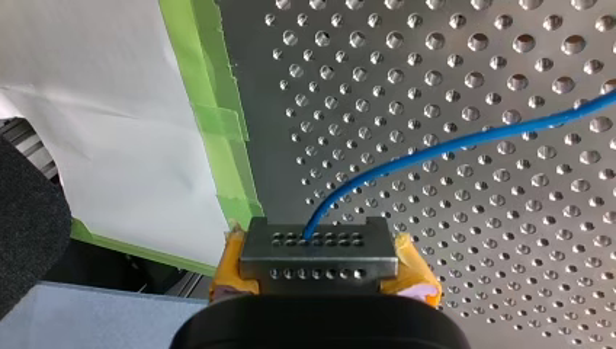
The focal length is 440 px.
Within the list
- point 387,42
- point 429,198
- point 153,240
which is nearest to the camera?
point 387,42

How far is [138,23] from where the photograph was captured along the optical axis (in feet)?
0.950

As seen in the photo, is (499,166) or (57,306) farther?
(57,306)

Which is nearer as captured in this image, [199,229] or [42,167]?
[199,229]

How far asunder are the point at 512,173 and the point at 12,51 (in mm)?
425

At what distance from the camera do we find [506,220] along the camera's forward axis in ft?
0.906

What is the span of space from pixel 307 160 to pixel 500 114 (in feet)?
0.428

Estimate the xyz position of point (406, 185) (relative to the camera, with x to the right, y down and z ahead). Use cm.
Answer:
(6.4, -0.1, 28.9)

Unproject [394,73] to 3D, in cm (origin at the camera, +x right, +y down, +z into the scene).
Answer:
(4.6, -6.2, 24.1)

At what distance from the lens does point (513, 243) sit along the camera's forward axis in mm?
287

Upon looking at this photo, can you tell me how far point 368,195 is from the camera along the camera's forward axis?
0.308 meters

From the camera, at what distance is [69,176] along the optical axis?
1.662 feet

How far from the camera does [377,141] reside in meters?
0.274

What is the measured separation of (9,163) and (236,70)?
36.6 centimetres

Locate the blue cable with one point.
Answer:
(449, 146)

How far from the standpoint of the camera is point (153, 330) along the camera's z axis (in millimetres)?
534

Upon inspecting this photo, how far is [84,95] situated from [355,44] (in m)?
0.265

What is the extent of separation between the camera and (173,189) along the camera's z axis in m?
0.407
